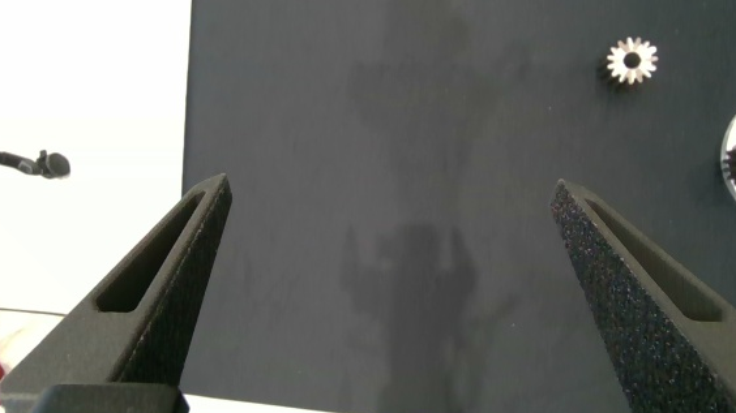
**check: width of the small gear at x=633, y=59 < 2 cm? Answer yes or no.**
No

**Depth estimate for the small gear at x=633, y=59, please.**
About 38.1 cm

